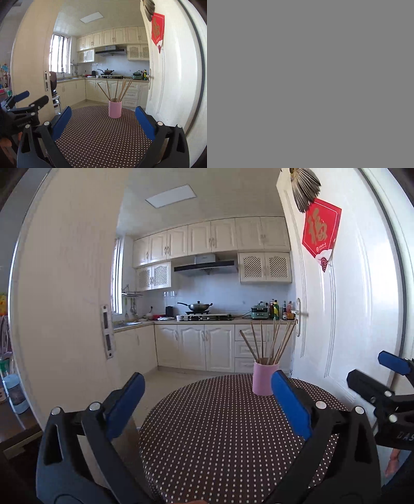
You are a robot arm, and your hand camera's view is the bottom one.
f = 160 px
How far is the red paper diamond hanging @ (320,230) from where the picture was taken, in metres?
0.475 m
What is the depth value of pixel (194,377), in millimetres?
2046 mm
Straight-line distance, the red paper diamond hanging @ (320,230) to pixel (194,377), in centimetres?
202.7 cm
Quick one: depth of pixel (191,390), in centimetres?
50.2 cm
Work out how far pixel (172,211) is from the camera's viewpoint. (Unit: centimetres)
166.7 cm
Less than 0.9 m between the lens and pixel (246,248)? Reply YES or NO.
NO
